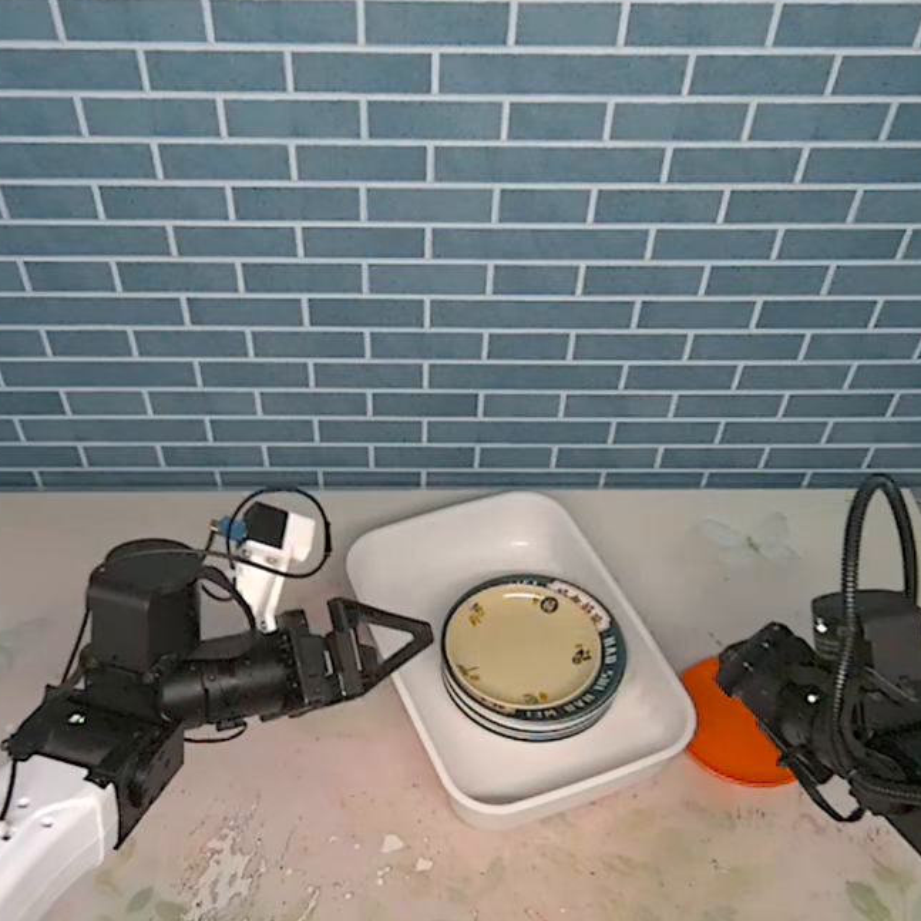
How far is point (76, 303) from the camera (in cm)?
108.8
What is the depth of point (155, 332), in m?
1.12
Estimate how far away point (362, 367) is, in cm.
115.3
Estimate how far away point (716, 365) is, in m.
1.15
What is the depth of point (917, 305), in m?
1.09
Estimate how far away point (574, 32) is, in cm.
87.7
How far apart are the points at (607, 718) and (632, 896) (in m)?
0.17
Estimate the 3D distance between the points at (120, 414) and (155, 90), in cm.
38.8
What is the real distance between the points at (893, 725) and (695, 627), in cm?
47.3
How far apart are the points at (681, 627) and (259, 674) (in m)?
0.58
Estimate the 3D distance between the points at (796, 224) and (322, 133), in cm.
46.4
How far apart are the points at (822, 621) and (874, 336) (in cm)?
58.0
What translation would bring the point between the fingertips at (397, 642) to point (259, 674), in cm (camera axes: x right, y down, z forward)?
-8.9, 1.7, -7.6
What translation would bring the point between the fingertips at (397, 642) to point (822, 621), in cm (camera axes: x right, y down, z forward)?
27.6, -1.9, -9.0
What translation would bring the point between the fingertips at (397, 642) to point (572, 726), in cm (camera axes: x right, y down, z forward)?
16.3, 9.3, 23.5
